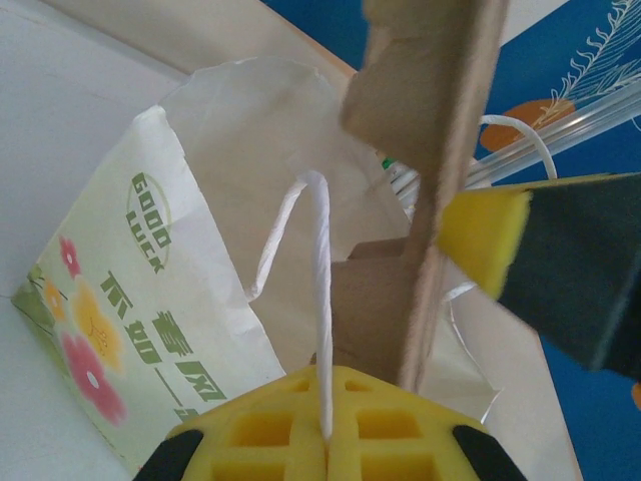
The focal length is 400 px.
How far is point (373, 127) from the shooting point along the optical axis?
13.1 centimetres

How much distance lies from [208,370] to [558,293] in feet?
0.407

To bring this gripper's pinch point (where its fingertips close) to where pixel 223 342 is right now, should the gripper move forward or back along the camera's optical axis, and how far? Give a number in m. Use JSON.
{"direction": "forward", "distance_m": 0.048}

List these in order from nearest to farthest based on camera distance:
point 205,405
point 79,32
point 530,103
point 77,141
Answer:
1. point 205,405
2. point 77,141
3. point 79,32
4. point 530,103

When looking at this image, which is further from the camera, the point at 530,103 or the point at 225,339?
the point at 530,103

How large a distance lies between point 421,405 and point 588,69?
2.402ft

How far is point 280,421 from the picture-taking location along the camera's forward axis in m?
0.072

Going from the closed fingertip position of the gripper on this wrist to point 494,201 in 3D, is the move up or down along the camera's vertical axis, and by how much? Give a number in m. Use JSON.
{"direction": "up", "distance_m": 0.046}

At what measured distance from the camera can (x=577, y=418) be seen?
63.8 centimetres

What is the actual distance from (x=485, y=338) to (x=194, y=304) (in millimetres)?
746

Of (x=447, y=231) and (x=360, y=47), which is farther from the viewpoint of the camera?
(x=360, y=47)

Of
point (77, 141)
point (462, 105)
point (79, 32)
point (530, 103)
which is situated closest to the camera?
point (462, 105)

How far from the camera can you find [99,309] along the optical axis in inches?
7.90

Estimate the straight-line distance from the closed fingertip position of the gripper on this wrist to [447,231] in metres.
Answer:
0.071

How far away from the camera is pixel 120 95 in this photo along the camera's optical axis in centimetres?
42.7

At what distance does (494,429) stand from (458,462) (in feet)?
2.628

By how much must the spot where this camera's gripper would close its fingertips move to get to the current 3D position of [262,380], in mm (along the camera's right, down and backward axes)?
(-22, 14, -44)

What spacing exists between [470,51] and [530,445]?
77.8cm

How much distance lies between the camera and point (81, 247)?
0.193 metres

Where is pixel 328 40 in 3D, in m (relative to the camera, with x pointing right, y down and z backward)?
(0.009, -0.261, -0.513)

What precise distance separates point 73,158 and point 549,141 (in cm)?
77.2

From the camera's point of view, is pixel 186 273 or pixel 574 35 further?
pixel 574 35

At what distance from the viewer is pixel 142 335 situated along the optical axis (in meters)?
0.178

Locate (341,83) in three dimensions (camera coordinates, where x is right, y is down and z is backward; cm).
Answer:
(3.0, -23.1, -58.3)

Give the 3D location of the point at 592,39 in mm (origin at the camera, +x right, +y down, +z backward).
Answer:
(387, -285, -556)

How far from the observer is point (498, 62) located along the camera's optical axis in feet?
1.892

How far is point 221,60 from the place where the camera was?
0.524 metres
